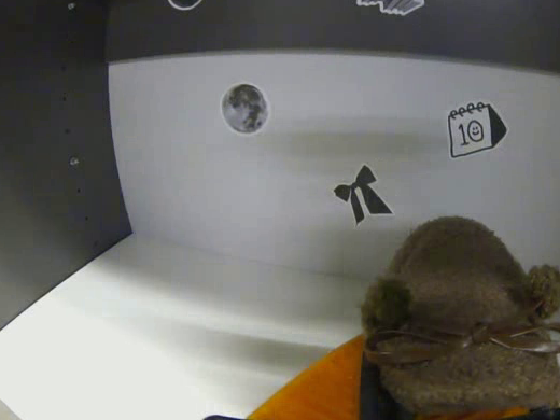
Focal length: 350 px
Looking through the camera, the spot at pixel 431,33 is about 18.6 centimetres away.
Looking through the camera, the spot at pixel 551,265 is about 22.2 centimetres away.
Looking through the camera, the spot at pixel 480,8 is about 16.3 centimetres away.
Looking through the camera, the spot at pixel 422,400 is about 8.7 centimetres away.
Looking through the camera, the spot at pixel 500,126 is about 19.5 centimetres away.
